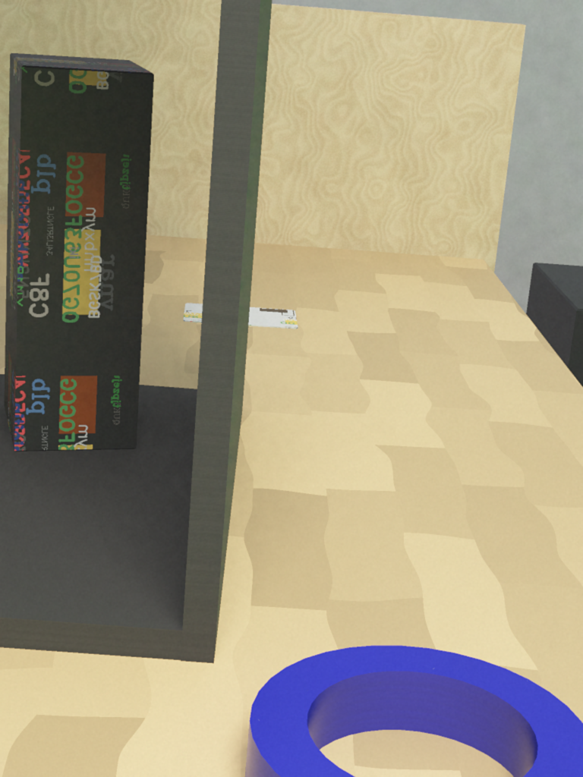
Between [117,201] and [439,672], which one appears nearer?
[439,672]

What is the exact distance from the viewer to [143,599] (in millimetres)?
540

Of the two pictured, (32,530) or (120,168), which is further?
(120,168)

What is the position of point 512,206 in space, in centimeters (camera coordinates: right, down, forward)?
(67.9, -56.0, 413.8)

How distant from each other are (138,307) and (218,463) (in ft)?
0.66

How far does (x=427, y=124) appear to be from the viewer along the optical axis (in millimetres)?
1277

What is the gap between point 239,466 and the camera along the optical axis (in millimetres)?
728

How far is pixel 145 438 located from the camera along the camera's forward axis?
28.35 inches

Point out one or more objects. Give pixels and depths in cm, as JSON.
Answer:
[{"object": "box", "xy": [76, 250], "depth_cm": 66.1}]

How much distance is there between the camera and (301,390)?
2.841 ft

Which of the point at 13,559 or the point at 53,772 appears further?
the point at 13,559

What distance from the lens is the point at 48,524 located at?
23.74 inches

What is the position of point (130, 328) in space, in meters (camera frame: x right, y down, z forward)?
(-0.081, -0.030, 0.681)

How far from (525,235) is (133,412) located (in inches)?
140.55

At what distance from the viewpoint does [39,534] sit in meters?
0.59

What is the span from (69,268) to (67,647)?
0.21 metres

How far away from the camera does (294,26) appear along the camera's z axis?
4.090 feet

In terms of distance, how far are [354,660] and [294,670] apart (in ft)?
0.08
